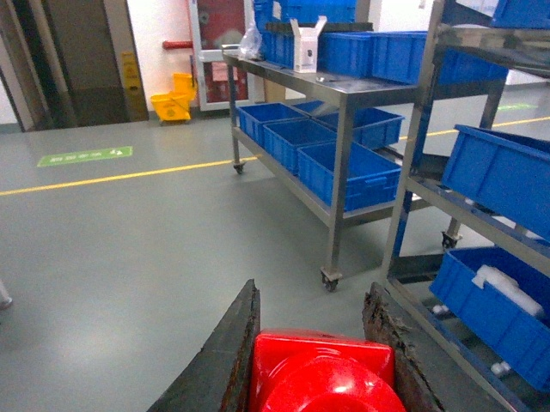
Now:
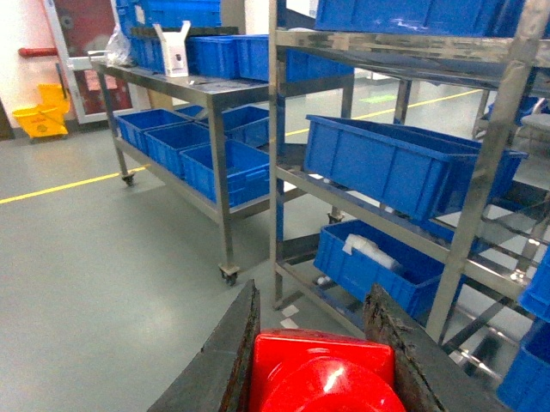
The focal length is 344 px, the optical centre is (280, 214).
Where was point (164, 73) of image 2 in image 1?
[292, 68]
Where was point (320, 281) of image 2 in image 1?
[436, 310]
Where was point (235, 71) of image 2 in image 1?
[367, 70]
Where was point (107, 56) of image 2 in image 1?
[240, 50]
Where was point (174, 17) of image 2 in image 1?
[309, 12]
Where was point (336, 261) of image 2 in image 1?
[460, 291]
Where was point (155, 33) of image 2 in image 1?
[291, 29]
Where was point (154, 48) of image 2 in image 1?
[285, 43]
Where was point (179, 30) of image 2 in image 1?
[313, 25]
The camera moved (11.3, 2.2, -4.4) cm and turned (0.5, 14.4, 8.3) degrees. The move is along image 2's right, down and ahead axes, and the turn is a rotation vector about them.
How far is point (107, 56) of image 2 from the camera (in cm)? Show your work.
Same point in image 1: (240, 50)
Lens distortion: small
Without the rotation = (240, 50) rotated by (-0.5, -14.4, -8.3) degrees = (123, 56)
Parallax in x = 123 - 107 = 16 px
Pixels from centre = 123 - 280 = -157 px
Depth = (focal length * move right - pixels from centre * move ahead) / parallax = (344 * 11.3 - (-157) * (-4.4)) / 16 = (3887.2 - 690.8) / 16 = 3196.4 / 16 = 199.8 cm
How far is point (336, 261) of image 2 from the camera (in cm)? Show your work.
Same point in image 1: (460, 291)
Lens distortion: small
Without the rotation = (460, 291) rotated by (-0.5, -14.4, -8.3) degrees = (370, 268)
Parallax in x = 370 - 336 = 34 px
Pixels from centre = 370 - 280 = 90 px
Depth = (focal length * move right - pixels from centre * move ahead) / parallax = (344 * 11.3 - 90 * (-4.4)) / 34 = (3887.2 - (-396)) / 34 = 4283.2 / 34 = 126.0 cm
